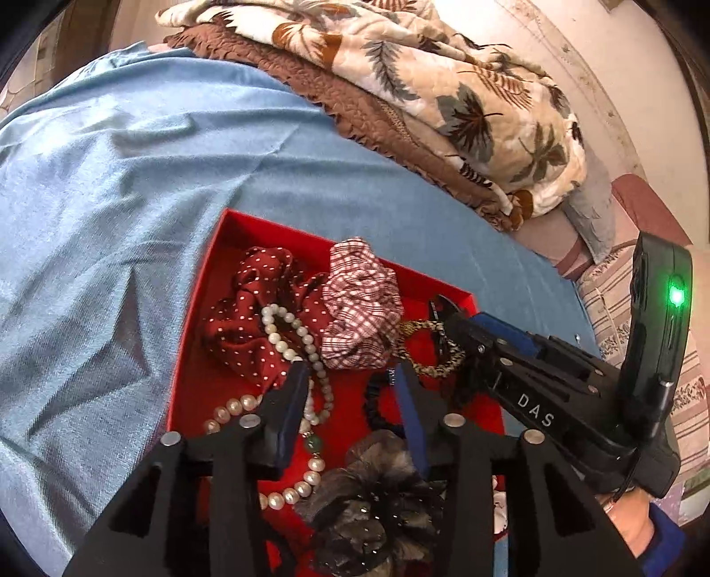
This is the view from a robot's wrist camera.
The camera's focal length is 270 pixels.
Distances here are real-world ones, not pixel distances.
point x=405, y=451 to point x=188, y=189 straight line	25.0 cm
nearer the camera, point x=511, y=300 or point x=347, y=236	point x=347, y=236
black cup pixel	not in frame
